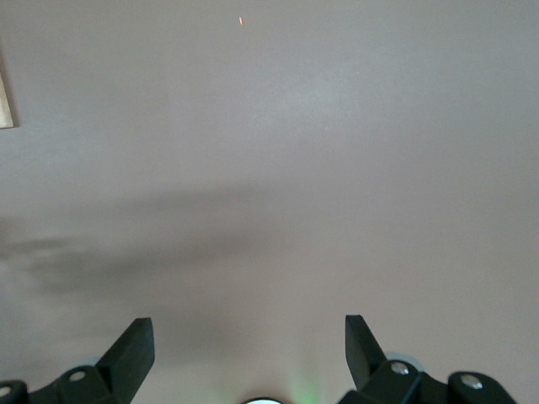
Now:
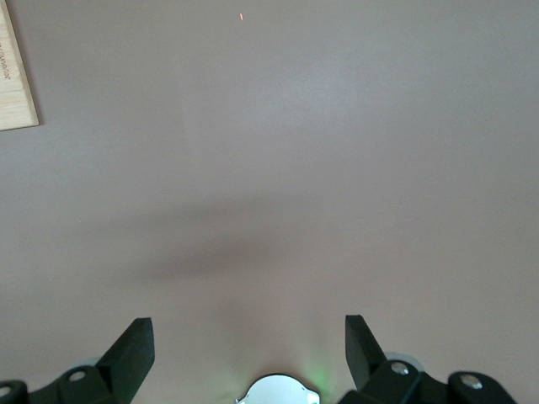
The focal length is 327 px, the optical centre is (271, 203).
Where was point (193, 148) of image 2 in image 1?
[182, 159]
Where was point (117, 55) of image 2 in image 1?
[103, 55]
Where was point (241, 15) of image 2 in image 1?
[240, 19]
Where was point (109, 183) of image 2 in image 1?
[91, 193]
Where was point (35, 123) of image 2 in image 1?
[9, 125]
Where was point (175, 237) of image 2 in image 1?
[160, 253]
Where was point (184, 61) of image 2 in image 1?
[176, 66]
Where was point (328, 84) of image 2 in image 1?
[329, 97]
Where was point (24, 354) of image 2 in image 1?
out of view
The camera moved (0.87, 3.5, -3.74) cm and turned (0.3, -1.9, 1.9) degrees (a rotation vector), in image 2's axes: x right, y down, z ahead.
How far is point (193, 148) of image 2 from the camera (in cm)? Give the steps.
In image 1: (182, 159)
Lens distortion: small
Corrected for the turn = (182, 159) rotated by (-0.3, 1.9, -1.9) degrees = (192, 164)
Parallax in y = 164 - 148 = 16 px
Pixels from centre = 164 - 203 = -39 px
Depth = (focal length * move down - pixels from centre * move ahead) / parallax = (327 * 3.5 - (-39) * (-3.74)) / 16 = (1144.5 - 145.86) / 16 = 998.64 / 16 = 62.4 cm
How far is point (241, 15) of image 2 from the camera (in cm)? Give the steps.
In image 1: (240, 19)
Lens distortion: small
Corrected for the turn = (240, 19) rotated by (-0.3, 1.9, -1.9) degrees = (245, 23)
Parallax in y = 23 - 15 = 8 px, too small to triangulate
Depth by eye ≈ 58.1 cm
